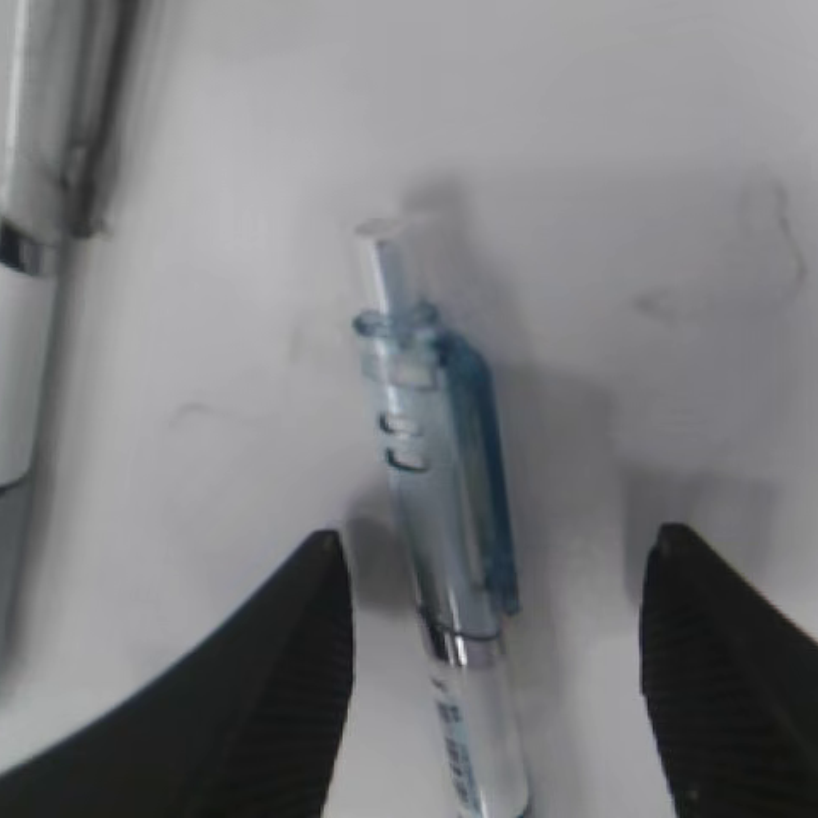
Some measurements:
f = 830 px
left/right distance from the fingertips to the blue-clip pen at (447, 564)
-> 0.6 cm left.
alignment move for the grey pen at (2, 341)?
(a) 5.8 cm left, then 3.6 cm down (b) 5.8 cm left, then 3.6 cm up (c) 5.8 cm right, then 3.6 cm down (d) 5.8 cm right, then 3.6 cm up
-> b
